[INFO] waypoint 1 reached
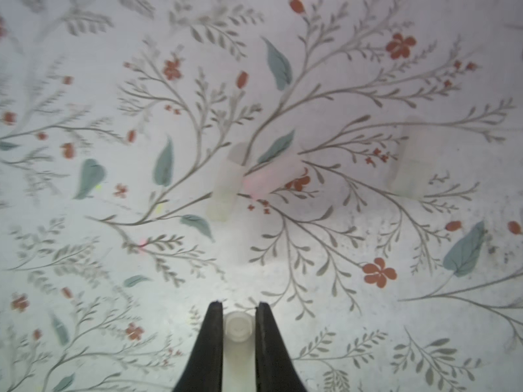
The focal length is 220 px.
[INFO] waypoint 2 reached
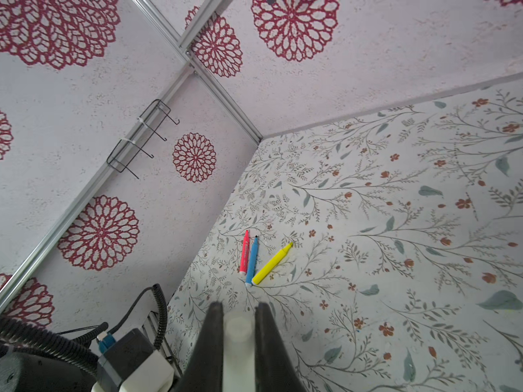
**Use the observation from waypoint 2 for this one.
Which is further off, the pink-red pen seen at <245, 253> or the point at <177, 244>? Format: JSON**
{"result": "point at <177, 244>"}

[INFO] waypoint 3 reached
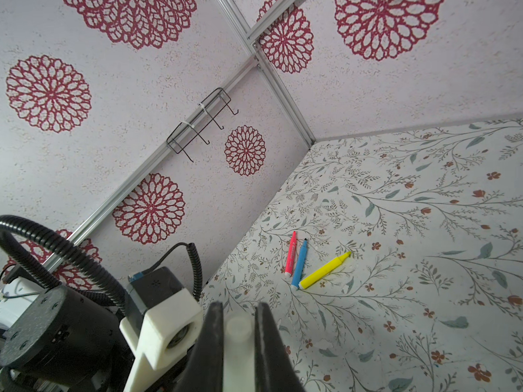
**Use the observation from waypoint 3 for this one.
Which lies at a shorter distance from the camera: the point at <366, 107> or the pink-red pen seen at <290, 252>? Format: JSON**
{"result": "pink-red pen seen at <290, 252>"}

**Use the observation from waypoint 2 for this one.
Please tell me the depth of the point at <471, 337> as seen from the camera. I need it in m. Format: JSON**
{"result_m": 0.271}

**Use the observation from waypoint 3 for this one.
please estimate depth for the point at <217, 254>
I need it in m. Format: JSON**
{"result_m": 0.786}

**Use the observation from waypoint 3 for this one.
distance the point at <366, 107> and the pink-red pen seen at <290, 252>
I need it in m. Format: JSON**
{"result_m": 0.463}

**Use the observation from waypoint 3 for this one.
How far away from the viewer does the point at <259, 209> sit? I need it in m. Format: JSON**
{"result_m": 0.859}

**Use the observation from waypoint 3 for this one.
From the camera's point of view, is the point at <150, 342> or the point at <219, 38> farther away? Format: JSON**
{"result": "point at <219, 38>"}

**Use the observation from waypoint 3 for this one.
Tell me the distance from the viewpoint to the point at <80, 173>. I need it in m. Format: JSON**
{"result_m": 0.541}

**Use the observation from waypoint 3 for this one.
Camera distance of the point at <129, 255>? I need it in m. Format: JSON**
{"result_m": 0.630}

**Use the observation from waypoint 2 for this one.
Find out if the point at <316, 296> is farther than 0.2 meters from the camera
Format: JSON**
{"result": true}

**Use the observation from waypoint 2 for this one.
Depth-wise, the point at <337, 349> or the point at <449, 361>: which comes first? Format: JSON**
{"result": "point at <449, 361>"}

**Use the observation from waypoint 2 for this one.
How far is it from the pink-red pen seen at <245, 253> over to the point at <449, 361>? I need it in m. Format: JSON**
{"result_m": 0.388}

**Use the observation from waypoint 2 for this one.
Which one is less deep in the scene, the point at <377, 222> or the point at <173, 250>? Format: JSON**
{"result": "point at <377, 222>"}

